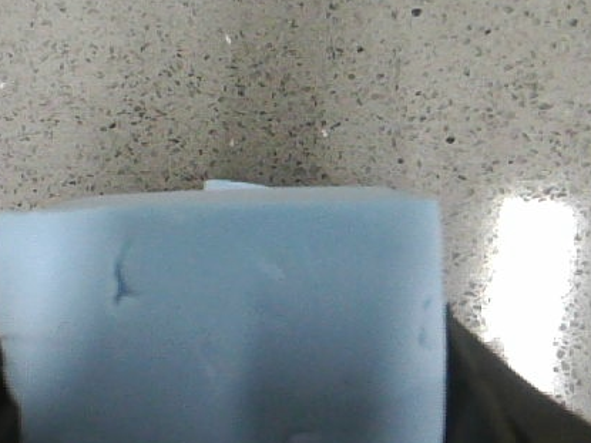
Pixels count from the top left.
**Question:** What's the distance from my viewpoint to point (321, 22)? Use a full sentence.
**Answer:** Seen from the camera, point (321, 22) lies at a depth of 253 mm.

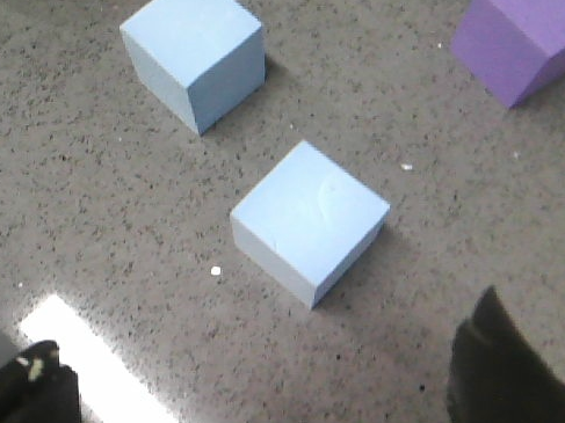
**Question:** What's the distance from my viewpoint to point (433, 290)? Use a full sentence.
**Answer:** Seen from the camera, point (433, 290) lies at a depth of 338 mm.

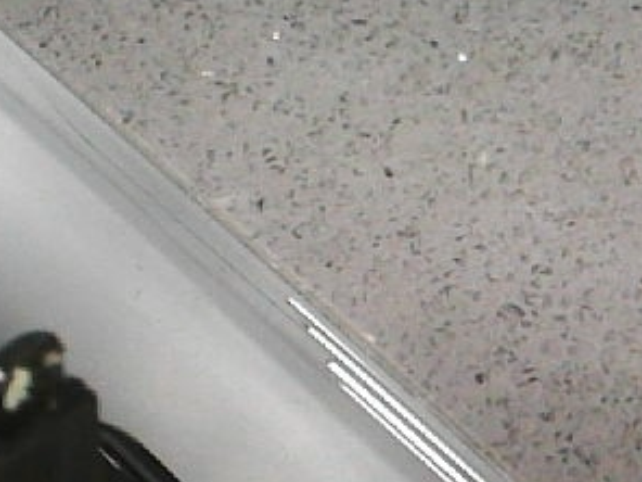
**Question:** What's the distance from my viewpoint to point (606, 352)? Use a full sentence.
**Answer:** Seen from the camera, point (606, 352) lies at a depth of 269 mm.

